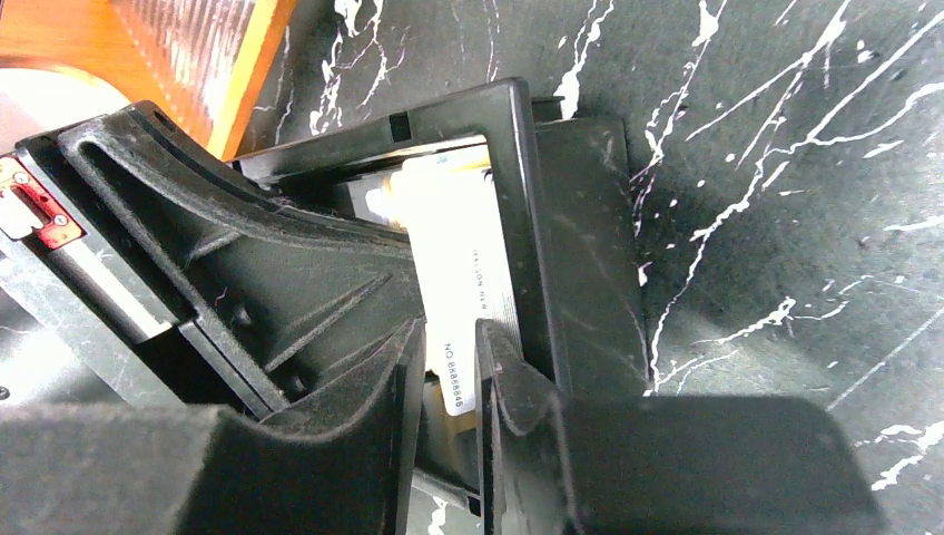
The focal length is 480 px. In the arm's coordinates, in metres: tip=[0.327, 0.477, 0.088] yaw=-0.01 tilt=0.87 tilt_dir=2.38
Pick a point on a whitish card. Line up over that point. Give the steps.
Whitish card: pixel (462, 245)
Going straight down, the gripper lands at: (454, 326)
Error right in the picture ≈ 0.002 m
Error up in the picture ≈ 0.026 m
Picture right, in the arm's axes = (cos(yaw), sin(yaw)) = (cos(-0.01), sin(-0.01)) = (1.000, -0.010)
Picture up, in the arm's axes = (-sin(yaw), cos(yaw)) = (0.010, 1.000)
Move = error right × picture right + error up × picture up = 0.002 × (1.000, -0.010) + 0.026 × (0.010, 1.000) = (0.002, 0.026) m
Target = tip + move = (0.327, 0.477) + (0.002, 0.026) = (0.329, 0.503) m
Distance to move = √(0.002² + 0.026²) = 0.026 m
Lined up before moving (within 0.02 m)? 0.026 ≥ 0.02, so no
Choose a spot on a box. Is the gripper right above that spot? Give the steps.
Box: pixel (523, 201)
Going straight down, the gripper lands at: (454, 326)
Error right in the picture ≈ 0.036 m
Error up in the picture ≈ 0.045 m
Picture right, in the arm's axes = (cos(yaw), sin(yaw)) = (cos(-0.01), sin(-0.01)) = (1.000, -0.010)
Picture up, in the arm's axes = (-sin(yaw), cos(yaw)) = (0.010, 1.000)
Move = error right × picture right + error up × picture up = 0.036 × (1.000, -0.010) + 0.045 × (0.010, 1.000) = (0.036, 0.045) m
Target = tip + move = (0.327, 0.477) + (0.036, 0.045) = (0.363, 0.522) m
Distance to move = √(0.036² + 0.045²) = 0.058 m
Lined up (within 0.02 m)? 0.058 ≥ 0.02, so no
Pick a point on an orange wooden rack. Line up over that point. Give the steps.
Orange wooden rack: pixel (167, 45)
Going straight down, the gripper lands at: (454, 326)
Error right in the picture ≈ -0.297 m
Error up in the picture ≈ 0.108 m
Picture right, in the arm's axes = (cos(yaw), sin(yaw)) = (cos(-0.01), sin(-0.01)) = (1.000, -0.010)
Picture up, in the arm's axes = (-sin(yaw), cos(yaw)) = (0.010, 1.000)
Move = error right × picture right + error up × picture up = -0.297 × (1.000, -0.010) + 0.108 × (0.010, 1.000) = (-0.296, 0.111) m
Target = tip + move = (0.327, 0.477) + (-0.296, 0.111) = (0.031, 0.588) m
Distance to move = √((-0.296)² + 0.111²) = 0.316 m
Lined up before moving (within 0.02 m)? 0.316 ≥ 0.02, so no
